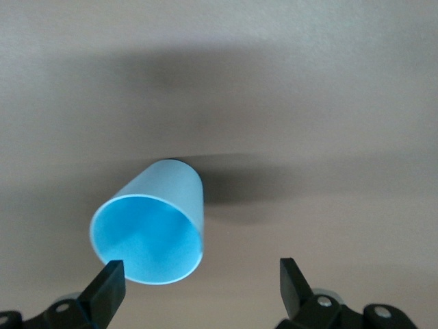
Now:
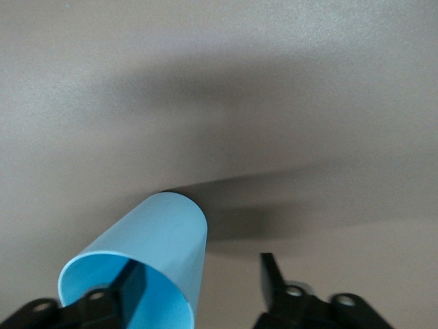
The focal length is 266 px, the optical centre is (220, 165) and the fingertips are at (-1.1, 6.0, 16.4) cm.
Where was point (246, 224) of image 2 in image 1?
[233, 193]
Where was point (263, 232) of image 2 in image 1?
[247, 200]
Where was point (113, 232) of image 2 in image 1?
[139, 182]
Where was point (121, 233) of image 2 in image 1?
[148, 184]
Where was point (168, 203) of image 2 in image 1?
[178, 167]
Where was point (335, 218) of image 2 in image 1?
[302, 194]
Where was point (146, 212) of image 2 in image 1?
[161, 172]
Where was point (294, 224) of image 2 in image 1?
[271, 196]
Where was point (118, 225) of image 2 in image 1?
[140, 179]
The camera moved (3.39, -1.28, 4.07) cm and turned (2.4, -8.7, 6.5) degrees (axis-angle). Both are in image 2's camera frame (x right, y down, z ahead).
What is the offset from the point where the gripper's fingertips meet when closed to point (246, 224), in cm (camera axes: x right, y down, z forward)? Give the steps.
Same point in image 1: (233, 193)
Lens distortion: small
Corrected for the turn = (233, 193) rotated by (-2.4, 8.7, -6.5) degrees = (278, 201)
Shift in x = 278 - 246 = 32 px
Pixels from centre = 278 - 220 = 58 px
Depth = (focal length * move right - pixels from centre * move ahead) / shift = (266 * 3.39 - 58 * 4.07) / 32 = (901.74 - 236.06) / 32 = 665.68 / 32 = 20.8 cm
Right of the camera = (x - centre x) * depth / focal length = (246 - 220) * 20.8 / 266 = 2.0 cm
Down from the camera = (y - centre y) * depth / focal length = (224 - 165) * 20.8 / 266 = 4.6 cm
From the fingertips = (right, down, depth) - fingertips = (2.0, 4.6, 20.8) - (-1.1, 6.0, 16.4) = (3.1, -1.4, 4.4) cm
Between the fingers? no
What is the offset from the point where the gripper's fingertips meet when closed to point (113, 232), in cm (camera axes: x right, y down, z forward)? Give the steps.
Same point in image 1: (139, 182)
Lens distortion: small
Corrected for the turn = (139, 182) rotated by (-2.4, 8.7, -6.5) degrees = (184, 199)
Shift in x = 184 - 113 = 71 px
Pixels from centre = 184 - 220 = -36 px
Depth = (focal length * move right - pixels from centre * move ahead) / shift = (266 * 3.39 - (-36) * 4.07) / 71 = (901.74 - (-146.52)) / 71 = 1048.26 / 71 = 14.8 cm
Right of the camera = (x - centre x) * depth / focal length = (113 - 220) * 14.8 / 266 = -6.0 cm
Down from the camera = (y - centre y) * depth / focal length = (232 - 165) * 14.8 / 266 = 3.7 cm
From the fingertips = (right, down, depth) - fingertips = (-6.0, 3.7, 14.8) - (-1.1, 6.0, 16.4) = (-4.9, -2.3, -1.6) cm
Between the fingers? no
